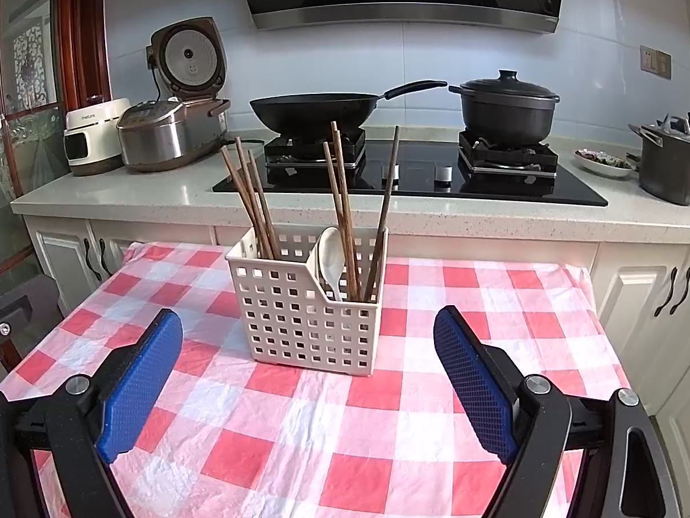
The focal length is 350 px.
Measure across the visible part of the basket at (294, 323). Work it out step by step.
Physical size ≈ 15.8 cm
Edge pixels: (299, 366), (308, 226)
Apparent size = sqrt((308 - 299)^2 + (366 - 226)^2) = 140 px
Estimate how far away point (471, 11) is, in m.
0.77
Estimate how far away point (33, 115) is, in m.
1.13
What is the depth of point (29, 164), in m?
1.18
